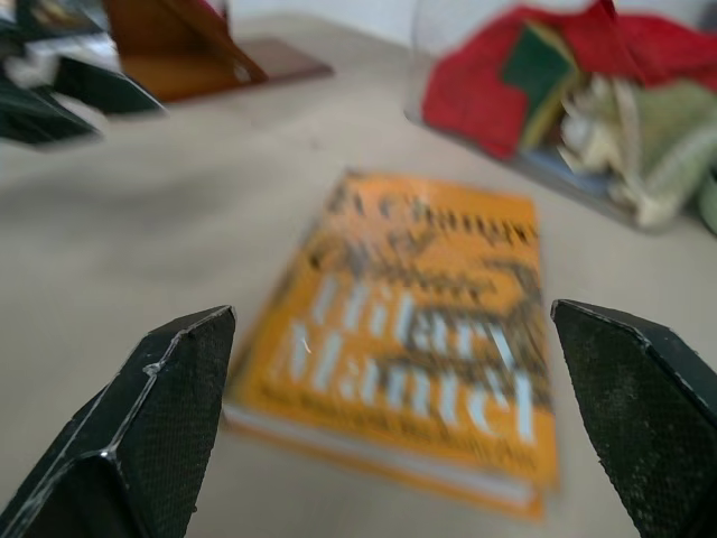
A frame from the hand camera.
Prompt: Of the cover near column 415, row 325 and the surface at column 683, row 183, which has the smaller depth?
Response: The cover near column 415, row 325

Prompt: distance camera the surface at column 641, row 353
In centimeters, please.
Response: 7.1 cm

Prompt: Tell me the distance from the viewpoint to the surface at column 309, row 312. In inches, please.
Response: 9.8 in

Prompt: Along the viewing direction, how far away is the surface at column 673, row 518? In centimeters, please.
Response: 6.4 cm

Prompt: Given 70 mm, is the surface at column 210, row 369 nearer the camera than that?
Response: No

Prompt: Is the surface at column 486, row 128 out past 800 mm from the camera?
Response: No

